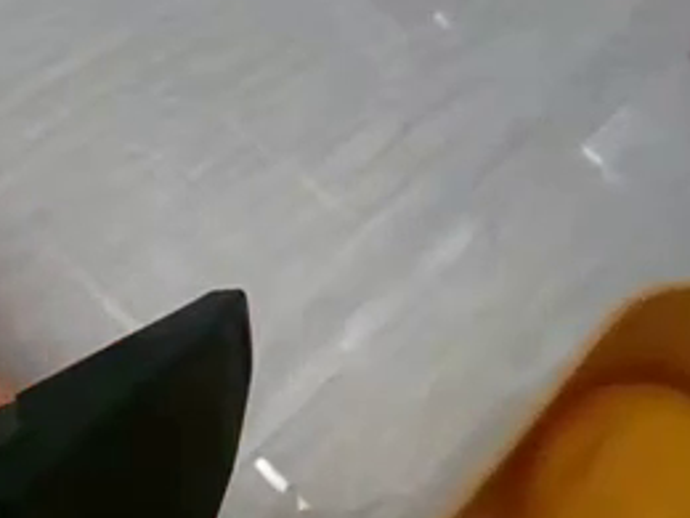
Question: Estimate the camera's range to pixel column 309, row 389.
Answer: Looks like 274 millimeters.

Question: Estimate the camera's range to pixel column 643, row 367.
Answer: Looks like 226 millimeters.

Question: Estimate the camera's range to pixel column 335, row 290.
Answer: Looks like 284 millimeters.

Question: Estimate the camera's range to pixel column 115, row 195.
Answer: Looks like 293 millimeters.

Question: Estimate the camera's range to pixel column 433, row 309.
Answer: Looks like 283 millimeters.

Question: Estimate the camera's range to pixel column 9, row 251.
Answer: Looks like 286 millimeters.

